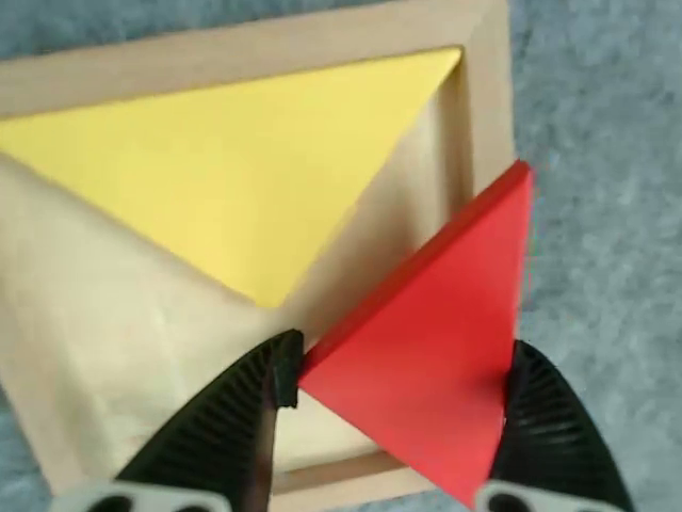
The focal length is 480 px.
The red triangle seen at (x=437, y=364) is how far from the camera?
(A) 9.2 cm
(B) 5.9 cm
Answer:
(A) 9.2 cm
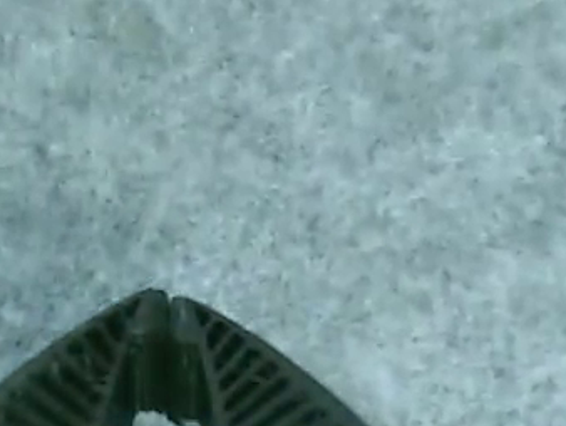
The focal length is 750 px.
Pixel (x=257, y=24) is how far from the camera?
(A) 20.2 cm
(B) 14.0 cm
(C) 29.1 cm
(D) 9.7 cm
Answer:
(B) 14.0 cm
